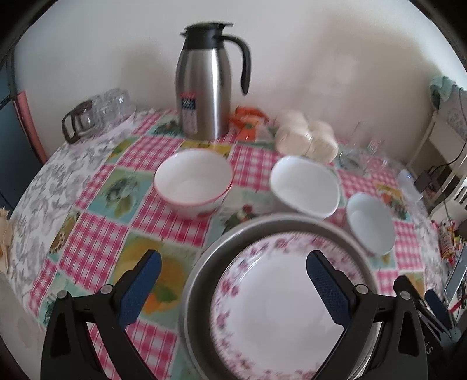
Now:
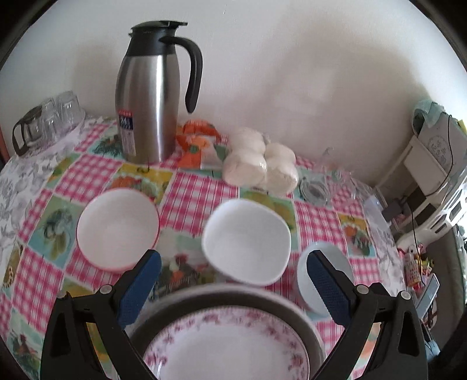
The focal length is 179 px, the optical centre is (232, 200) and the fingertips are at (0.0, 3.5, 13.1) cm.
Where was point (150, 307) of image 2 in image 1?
[229, 232]
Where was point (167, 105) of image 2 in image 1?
[223, 90]
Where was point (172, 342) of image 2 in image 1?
[245, 268]
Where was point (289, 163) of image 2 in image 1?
[329, 135]
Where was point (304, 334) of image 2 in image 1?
[359, 264]
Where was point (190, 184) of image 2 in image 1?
[248, 154]
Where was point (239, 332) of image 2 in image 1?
[303, 262]
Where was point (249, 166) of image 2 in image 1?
[297, 135]
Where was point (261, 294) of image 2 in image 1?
[321, 224]
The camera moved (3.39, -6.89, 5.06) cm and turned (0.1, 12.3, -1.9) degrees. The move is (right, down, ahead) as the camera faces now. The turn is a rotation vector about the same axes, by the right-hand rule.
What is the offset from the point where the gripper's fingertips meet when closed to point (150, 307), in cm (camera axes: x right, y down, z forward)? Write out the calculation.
In image 1: (229, 232)
Lens distortion: too large to triangulate
Depth ≈ 13.7 cm
Right of the camera ≈ -7.9 cm
Down from the camera ≈ 10.2 cm
Offset = (right, down, depth) - fingertips = (-7.9, 10.2, 13.7) - (0.0, 3.5, 13.1) = (-7.9, 6.7, 0.6) cm
Between the fingers? no
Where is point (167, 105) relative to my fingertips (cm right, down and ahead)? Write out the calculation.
In image 1: (223, 90)
Lens distortion: too large to triangulate
Depth ≈ 26.7 cm
Right of the camera ≈ -11.4 cm
Down from the camera ≈ -16.7 cm
Offset = (right, down, depth) - fingertips = (-11.4, -16.7, 26.7) - (0.0, 3.5, 13.1) = (-11.4, -20.2, 13.6) cm
Between the fingers? no
